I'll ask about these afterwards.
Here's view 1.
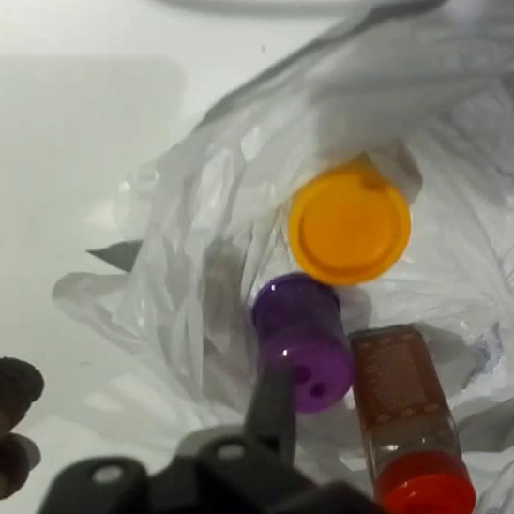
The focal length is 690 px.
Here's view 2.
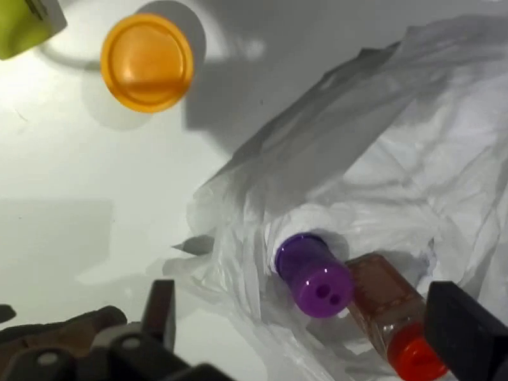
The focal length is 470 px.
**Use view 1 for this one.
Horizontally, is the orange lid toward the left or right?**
Right

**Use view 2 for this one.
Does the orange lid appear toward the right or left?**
Left

